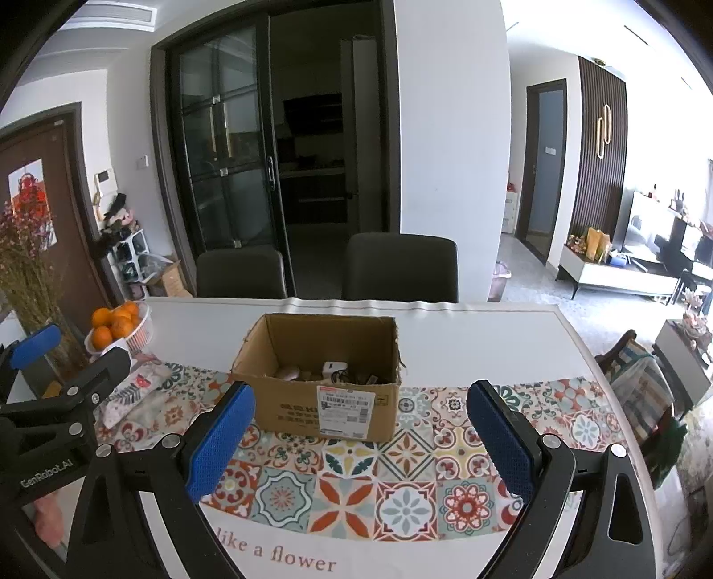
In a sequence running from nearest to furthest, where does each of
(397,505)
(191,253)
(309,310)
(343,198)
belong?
(397,505) → (309,310) → (191,253) → (343,198)

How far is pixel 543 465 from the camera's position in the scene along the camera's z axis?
5.9 cm

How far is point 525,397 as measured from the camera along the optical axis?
45.9 centimetres

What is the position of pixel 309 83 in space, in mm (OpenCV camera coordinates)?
(-614, -2689, 2466)

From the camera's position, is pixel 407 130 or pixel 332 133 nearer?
pixel 407 130

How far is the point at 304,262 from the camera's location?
8.808ft

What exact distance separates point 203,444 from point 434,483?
15.57 inches

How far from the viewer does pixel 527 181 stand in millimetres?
2853

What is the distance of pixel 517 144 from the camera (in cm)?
271.4

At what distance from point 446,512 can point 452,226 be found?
1.43 metres

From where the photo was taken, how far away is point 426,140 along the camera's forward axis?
1189mm

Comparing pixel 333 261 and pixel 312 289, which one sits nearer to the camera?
pixel 312 289

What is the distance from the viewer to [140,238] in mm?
1553

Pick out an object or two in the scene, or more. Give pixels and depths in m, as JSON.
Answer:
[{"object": "open cardboard box", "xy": [321, 412], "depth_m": 0.372}, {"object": "white charger block", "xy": [333, 370], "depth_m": 0.490}, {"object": "table", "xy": [490, 339], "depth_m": 0.610}, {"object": "tissue pack", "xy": [134, 392], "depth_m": 0.436}]

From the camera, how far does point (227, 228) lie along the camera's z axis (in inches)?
67.20

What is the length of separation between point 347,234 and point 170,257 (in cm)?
211.6

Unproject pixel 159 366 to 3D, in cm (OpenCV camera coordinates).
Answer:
(-47.1, 14.0, 50.8)

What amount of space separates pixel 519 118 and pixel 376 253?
3412 millimetres
